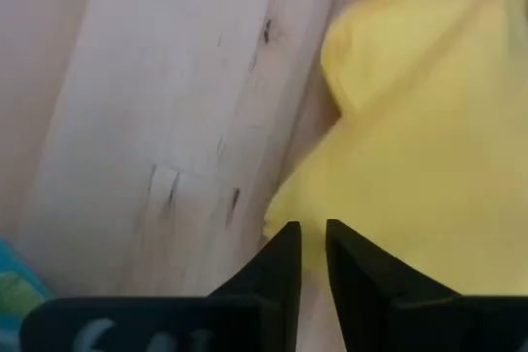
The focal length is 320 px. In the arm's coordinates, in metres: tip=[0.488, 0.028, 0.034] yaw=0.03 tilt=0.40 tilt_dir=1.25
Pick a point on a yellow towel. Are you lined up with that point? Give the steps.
Yellow towel: at (448, 167)
Where the gripper would land: (295, 223)
Offset right in the image ≈ 0.069 m
Offset up in the image ≈ 0.025 m
Image right, in the arm's axes = (cos(yaw), sin(yaw)) = (cos(0.03), sin(0.03)) = (1.000, 0.030)
Image up, in the arm's axes = (-sin(yaw), cos(yaw)) = (-0.030, 1.000)
Move = offset right · image right + offset up · image up = 0.069 · (1.000, 0.030) + 0.025 · (-0.030, 1.000) = (0.068, 0.027) m
Goal = tip + move = (0.488, 0.028) + (0.068, 0.027) = (0.556, 0.055) m
Length of the move = √(0.068² + 0.027²) = 0.073 m
Lined up (within 0.02 m)? 0.073 ≥ 0.02, so no
